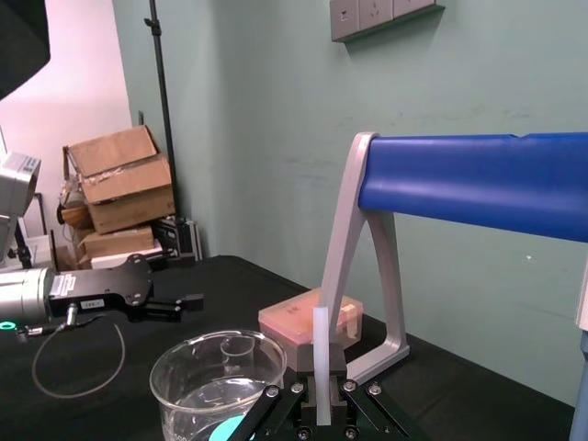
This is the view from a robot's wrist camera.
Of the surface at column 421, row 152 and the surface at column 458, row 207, the surface at column 458, row 207 is lower.
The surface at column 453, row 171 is 24.1 cm above the table.
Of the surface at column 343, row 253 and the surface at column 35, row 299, the surface at column 343, row 253 is higher.
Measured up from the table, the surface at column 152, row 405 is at 0.0 cm.
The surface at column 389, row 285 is 10.0 cm above the table.
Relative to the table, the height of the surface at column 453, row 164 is 24.7 cm.
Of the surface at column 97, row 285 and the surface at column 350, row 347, the surface at column 350, row 347 is lower.
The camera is 27.2 cm above the table.
